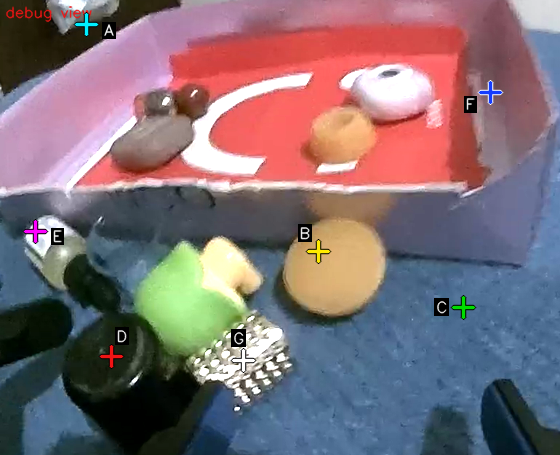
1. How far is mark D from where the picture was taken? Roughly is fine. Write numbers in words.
Twelve centimetres.
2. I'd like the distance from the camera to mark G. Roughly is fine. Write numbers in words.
Fourteen centimetres.
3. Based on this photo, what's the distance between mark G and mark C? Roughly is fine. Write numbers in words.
Eight centimetres.
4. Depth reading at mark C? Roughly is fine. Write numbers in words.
Fifteen centimetres.
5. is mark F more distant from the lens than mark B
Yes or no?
Yes.
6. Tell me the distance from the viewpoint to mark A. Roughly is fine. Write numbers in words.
One hundred eleven centimetres.
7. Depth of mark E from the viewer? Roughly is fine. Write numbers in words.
Twenty-two centimetres.
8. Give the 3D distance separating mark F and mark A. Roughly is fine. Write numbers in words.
One hundred twenty-one centimetres.
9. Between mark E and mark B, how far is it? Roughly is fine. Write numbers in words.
Sixteen centimetres.
